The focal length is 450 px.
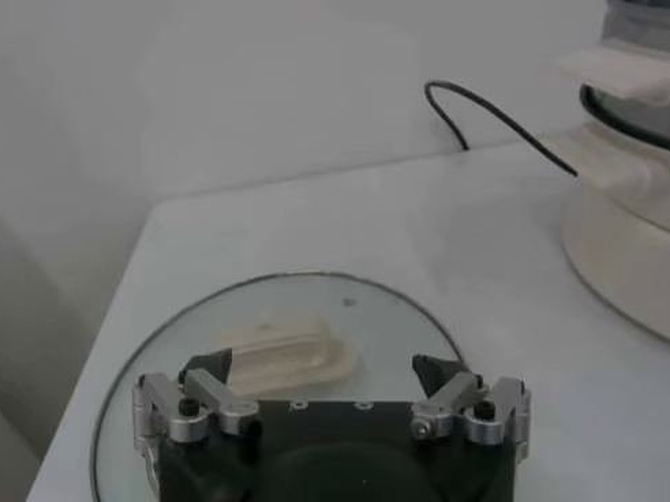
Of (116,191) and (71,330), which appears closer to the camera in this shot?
(116,191)

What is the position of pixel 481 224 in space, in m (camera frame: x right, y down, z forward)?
(0.157, -0.029, 0.501)

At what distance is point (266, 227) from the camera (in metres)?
0.536

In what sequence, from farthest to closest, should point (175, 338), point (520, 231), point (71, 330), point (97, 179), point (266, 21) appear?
point (71, 330) → point (97, 179) → point (266, 21) → point (520, 231) → point (175, 338)

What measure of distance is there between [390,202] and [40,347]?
0.643 meters

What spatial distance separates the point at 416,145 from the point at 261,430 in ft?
1.806

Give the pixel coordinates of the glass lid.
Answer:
(392, 307)

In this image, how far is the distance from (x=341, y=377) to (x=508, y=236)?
26.0cm

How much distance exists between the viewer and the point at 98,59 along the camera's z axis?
515 millimetres

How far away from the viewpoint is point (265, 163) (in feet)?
2.035

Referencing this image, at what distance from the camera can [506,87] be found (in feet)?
2.025

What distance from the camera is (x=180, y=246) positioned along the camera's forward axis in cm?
52.0

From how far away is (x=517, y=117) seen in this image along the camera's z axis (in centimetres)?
64.6

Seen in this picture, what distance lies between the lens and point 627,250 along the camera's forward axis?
0.343 meters

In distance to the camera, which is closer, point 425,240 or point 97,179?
point 425,240

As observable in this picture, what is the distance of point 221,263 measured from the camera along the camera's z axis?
1.583 feet

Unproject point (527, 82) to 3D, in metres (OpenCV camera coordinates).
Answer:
(0.255, -0.224, 0.618)

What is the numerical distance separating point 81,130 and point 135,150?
70mm
